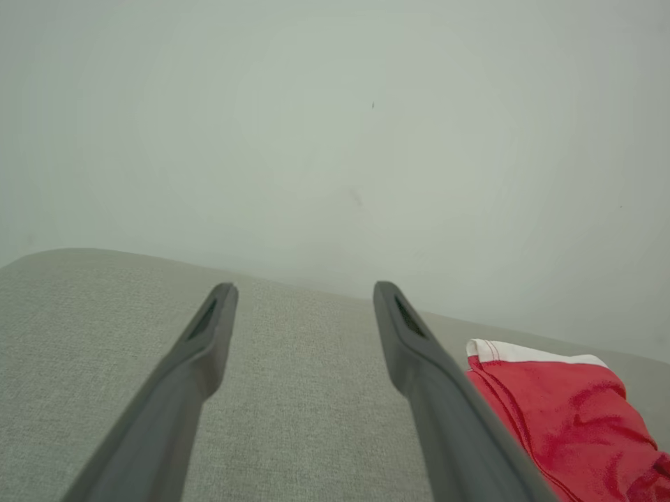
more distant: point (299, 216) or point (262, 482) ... point (299, 216)
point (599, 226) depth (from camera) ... 66.5 centimeters
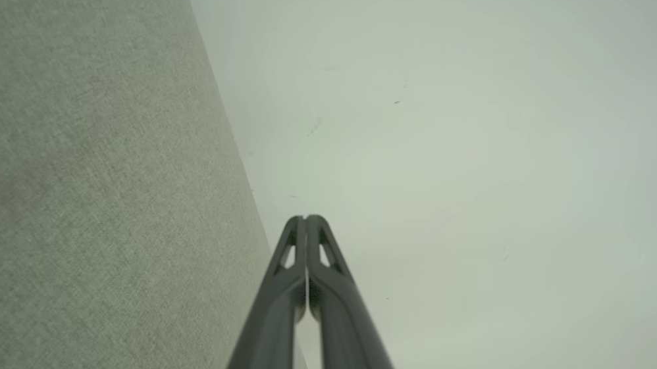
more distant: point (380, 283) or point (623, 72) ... point (380, 283)
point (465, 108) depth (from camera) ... 58.2 centimeters
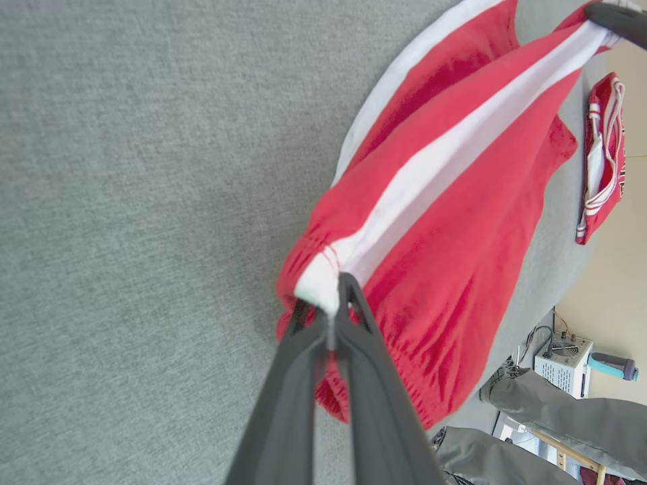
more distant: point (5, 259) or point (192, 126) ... point (192, 126)
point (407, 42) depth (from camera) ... 17.9 centimeters
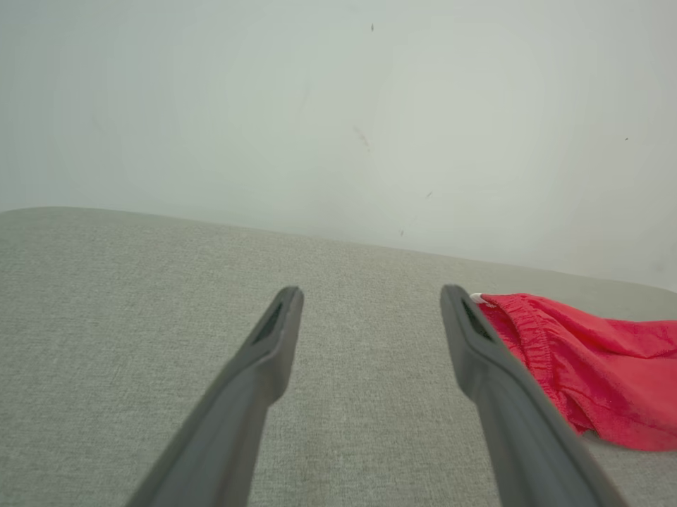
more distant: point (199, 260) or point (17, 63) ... point (17, 63)
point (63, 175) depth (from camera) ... 59.0 centimeters
